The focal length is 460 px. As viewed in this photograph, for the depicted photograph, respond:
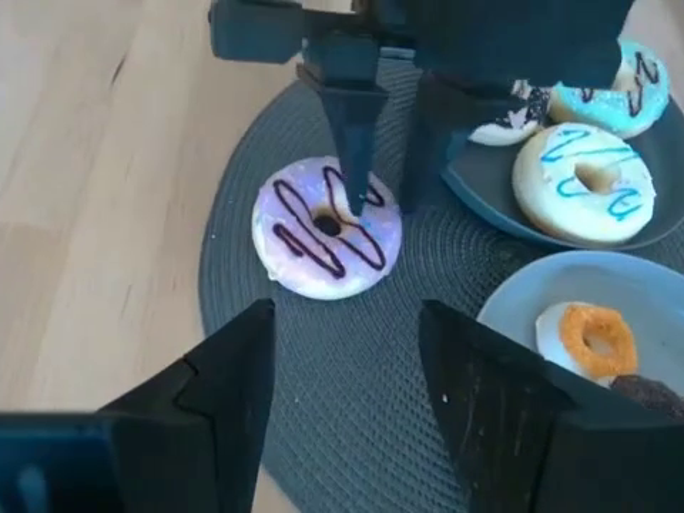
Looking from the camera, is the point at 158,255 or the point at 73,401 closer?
the point at 73,401

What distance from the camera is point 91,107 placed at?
0.925ft

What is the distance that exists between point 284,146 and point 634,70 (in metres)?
0.242

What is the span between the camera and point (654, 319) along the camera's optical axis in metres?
0.285

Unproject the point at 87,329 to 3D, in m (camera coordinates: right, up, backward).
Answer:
(-0.129, -0.037, -0.224)

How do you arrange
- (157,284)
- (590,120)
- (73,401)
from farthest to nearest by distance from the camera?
(590,120) → (157,284) → (73,401)

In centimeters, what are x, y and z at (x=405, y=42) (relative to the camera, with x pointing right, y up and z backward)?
(2.6, 8.9, -19.5)

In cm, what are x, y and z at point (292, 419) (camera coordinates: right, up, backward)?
(-2.4, -8.0, -22.6)

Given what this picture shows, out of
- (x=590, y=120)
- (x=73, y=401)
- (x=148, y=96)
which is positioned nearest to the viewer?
(x=73, y=401)

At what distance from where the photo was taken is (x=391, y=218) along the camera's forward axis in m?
0.254

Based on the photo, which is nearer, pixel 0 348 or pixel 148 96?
pixel 0 348

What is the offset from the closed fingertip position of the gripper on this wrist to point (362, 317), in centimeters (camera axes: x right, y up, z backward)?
(1.0, -1.5, -14.6)

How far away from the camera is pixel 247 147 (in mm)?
290

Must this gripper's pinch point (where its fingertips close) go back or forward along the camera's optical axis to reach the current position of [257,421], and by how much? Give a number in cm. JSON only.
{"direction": "back", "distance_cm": 2.2}

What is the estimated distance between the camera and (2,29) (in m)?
0.295

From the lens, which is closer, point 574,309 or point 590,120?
point 574,309

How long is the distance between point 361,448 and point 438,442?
0.039 m

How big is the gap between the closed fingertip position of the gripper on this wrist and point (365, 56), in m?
0.129

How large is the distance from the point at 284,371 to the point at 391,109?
0.635 feet

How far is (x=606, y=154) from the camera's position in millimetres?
298

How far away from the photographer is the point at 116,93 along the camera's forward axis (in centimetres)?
29.0

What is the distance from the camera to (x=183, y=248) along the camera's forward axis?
0.829 feet

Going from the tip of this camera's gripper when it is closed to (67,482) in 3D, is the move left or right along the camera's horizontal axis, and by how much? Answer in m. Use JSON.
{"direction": "left", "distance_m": 0.022}

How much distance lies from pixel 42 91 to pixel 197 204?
0.132 m

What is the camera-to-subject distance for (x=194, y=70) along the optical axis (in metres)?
0.310

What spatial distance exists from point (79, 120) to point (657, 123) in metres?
0.394

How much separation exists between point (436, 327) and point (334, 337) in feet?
0.512
